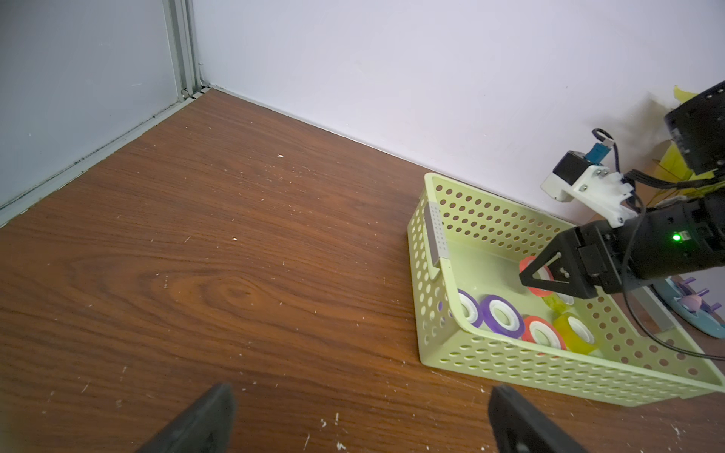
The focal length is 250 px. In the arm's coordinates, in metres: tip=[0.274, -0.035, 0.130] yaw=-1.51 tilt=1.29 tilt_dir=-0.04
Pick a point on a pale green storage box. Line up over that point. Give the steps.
Pale green storage box: at (494, 231)
Where the gripper would land: (305, 450)
Gap right in the image ≈ 0.240 m
Gap up in the image ≈ 0.251 m
Image right, in the arm's axes = (cos(yaw), sin(yaw)) = (cos(-1.51), sin(-1.51)) = (0.061, -0.998)
Image up, in the arm's axes = (-sin(yaw), cos(yaw)) = (0.998, 0.061)
Move = gap right · image right + gap up · image up = 0.240 · (0.061, -0.998) + 0.251 · (0.998, 0.061) = (0.265, -0.224) m
Target = tip + move = (0.274, -0.035) + (0.265, -0.224) = (0.539, -0.259) m
Distance to move = √(0.265² + (-0.224)²) = 0.347 m
Lined up before the move (within 0.02 m)? 0.347 ≥ 0.02, so no
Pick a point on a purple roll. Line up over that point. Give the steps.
Purple roll: at (499, 315)
Where the gripper would land: (305, 450)
Gap right in the image ≈ 0.217 m
Gap up in the image ≈ 0.133 m
Image right, in the arm's axes = (cos(yaw), sin(yaw)) = (cos(-1.51), sin(-1.51)) = (0.061, -0.998)
Image up, in the arm's axes = (-sin(yaw), cos(yaw)) = (0.998, 0.061)
Move = gap right · image right + gap up · image up = 0.217 · (0.061, -0.998) + 0.133 · (0.998, 0.061) = (0.146, -0.208) m
Target = tip + move = (0.274, -0.035) + (0.146, -0.208) = (0.420, -0.243) m
Distance to move = √(0.146² + (-0.208)²) = 0.254 m
Lined up before the move (within 0.02 m)? 0.254 ≥ 0.02, so no
